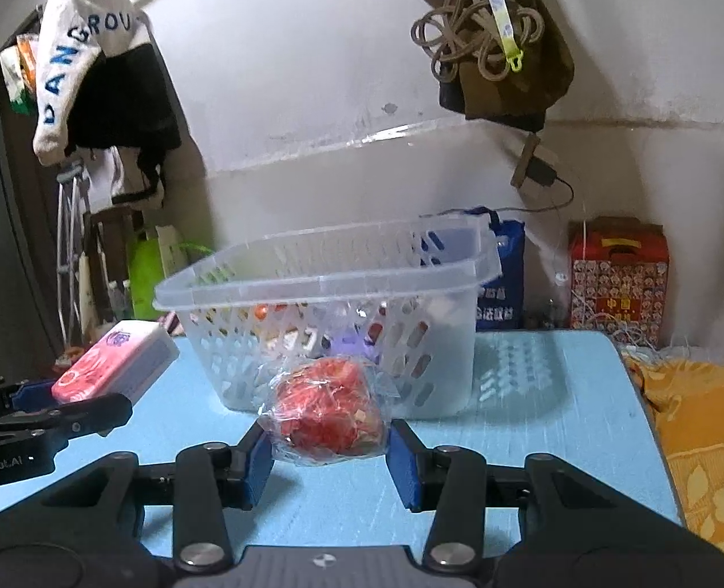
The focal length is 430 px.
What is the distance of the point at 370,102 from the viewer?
103.3 centimetres

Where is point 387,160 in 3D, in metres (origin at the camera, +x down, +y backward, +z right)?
(-0.348, -1.075, 0.070)

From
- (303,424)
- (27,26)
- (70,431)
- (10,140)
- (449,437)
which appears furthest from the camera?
(10,140)

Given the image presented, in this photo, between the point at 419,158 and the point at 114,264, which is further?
the point at 114,264

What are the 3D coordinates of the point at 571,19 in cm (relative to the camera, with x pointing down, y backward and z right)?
(-66.8, -78.0, 51.3)

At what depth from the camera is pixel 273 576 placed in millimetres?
49

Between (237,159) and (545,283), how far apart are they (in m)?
0.94

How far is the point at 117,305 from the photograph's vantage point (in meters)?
1.42

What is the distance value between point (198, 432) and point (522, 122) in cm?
84.6

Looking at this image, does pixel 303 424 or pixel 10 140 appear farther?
pixel 10 140

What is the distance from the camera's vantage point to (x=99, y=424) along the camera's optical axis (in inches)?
7.09

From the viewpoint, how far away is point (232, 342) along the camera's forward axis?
335 mm

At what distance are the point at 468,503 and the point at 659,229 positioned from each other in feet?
3.64

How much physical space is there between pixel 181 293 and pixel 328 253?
0.638 feet

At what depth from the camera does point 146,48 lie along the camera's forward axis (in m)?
1.09

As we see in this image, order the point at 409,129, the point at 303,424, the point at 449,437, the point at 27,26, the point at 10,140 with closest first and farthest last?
1. the point at 303,424
2. the point at 449,437
3. the point at 409,129
4. the point at 27,26
5. the point at 10,140

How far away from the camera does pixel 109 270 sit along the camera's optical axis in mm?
1460

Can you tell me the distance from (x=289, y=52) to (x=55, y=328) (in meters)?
2.16

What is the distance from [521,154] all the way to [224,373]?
0.86m

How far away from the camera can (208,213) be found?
1311 millimetres

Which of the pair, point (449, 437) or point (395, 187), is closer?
point (449, 437)

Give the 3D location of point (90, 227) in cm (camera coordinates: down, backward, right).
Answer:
(-29.0, -145.3, -108.2)

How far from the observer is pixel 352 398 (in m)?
0.14
